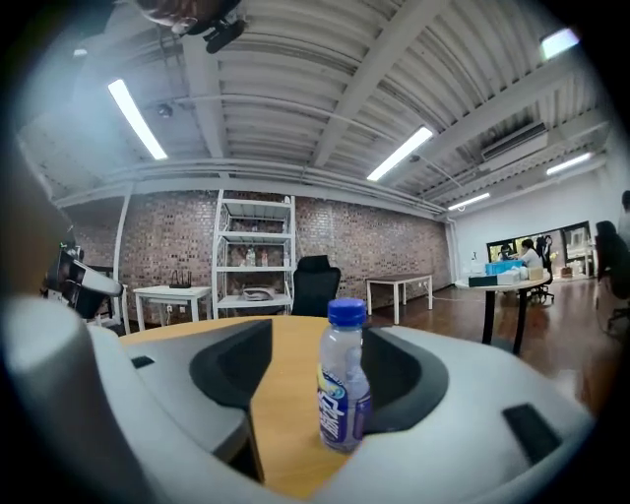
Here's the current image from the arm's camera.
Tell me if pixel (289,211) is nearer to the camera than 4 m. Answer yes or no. Yes
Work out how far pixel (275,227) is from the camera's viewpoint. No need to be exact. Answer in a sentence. Measured from the camera, pixel (275,227) is 2.5 m away.
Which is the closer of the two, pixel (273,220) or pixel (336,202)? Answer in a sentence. Between pixel (273,220) and pixel (336,202), the lens is nearest to pixel (273,220).
